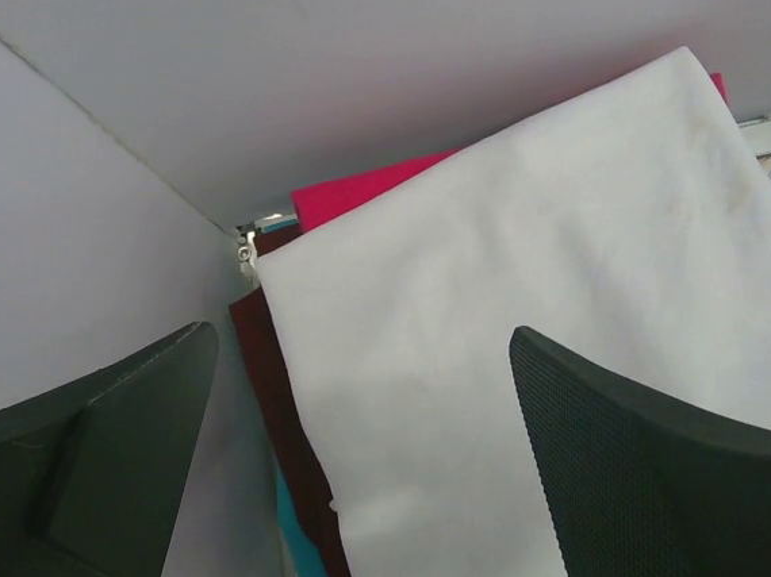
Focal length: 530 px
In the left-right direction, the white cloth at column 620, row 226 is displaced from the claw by 4 inches right.
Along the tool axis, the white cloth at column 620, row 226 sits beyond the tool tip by 3 inches.
